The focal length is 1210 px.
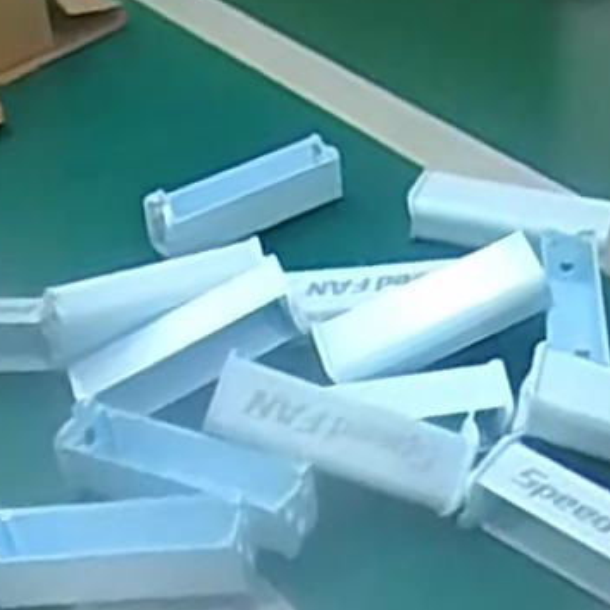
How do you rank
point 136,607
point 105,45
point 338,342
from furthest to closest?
point 105,45 → point 338,342 → point 136,607

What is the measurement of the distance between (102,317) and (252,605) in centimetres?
14.8

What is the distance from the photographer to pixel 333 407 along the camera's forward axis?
46.0 centimetres

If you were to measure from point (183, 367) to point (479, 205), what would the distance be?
0.596ft

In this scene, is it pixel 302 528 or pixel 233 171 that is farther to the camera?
pixel 233 171

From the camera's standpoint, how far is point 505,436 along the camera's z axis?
46.6cm

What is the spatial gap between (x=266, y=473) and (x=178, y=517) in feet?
0.119

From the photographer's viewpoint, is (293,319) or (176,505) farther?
(293,319)

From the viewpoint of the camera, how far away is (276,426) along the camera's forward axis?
45.8 centimetres

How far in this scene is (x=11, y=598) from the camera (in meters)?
0.451

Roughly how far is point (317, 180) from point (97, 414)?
191 millimetres

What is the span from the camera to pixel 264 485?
453 mm

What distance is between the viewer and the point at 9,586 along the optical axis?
44.6cm

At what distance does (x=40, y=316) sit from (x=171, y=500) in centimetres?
12.7

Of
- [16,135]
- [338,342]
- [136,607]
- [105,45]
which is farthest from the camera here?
[105,45]

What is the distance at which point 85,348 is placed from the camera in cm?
53.0

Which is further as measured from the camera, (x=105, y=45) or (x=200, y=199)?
(x=105, y=45)

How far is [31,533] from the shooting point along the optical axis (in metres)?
0.453

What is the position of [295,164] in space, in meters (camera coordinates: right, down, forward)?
(-0.005, -0.073, 0.623)

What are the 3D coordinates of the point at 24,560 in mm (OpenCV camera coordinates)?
(-99, 90, 439)

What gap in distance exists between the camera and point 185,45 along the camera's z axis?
2.663 feet

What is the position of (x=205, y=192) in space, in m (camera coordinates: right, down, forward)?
(-0.050, -0.057, 0.609)
